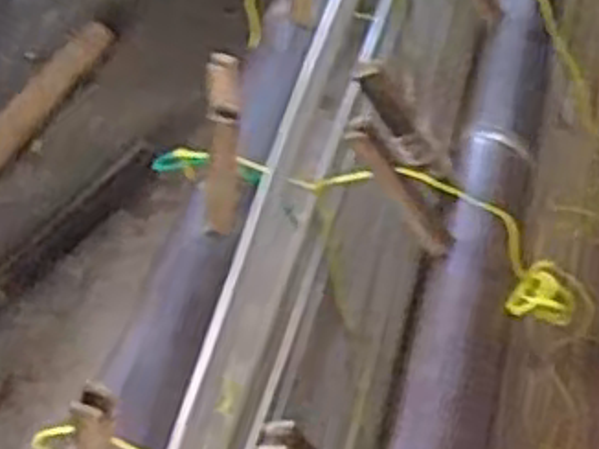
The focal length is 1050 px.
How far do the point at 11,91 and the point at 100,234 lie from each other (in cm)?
39.0

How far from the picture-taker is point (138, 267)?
66.51 inches

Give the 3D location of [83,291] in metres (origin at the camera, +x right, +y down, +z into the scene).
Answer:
(-0.332, 0.103, 1.663)

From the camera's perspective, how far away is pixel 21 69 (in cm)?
193.8

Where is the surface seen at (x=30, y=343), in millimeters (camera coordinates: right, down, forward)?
(-395, 174, 1599)

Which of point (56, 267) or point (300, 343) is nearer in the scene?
point (300, 343)

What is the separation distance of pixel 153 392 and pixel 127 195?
1.228 m

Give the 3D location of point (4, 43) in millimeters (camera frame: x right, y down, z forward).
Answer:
(-525, -325, 1918)

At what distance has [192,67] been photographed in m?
2.186

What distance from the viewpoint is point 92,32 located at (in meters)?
2.057

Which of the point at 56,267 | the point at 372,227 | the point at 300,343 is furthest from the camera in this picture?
the point at 56,267

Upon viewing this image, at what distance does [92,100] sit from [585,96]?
942 mm

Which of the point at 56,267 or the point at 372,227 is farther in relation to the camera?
the point at 56,267

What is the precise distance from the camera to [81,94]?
2035 mm

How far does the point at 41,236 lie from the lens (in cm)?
167.2

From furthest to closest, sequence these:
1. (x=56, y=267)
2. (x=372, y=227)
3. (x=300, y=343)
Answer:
1. (x=56, y=267)
2. (x=372, y=227)
3. (x=300, y=343)

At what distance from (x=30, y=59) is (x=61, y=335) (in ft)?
1.954

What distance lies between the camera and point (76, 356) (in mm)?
1590

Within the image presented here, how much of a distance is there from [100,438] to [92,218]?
4.347 ft

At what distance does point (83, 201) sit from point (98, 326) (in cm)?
20.6

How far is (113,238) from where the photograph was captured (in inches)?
67.15

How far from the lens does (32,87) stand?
1962 millimetres
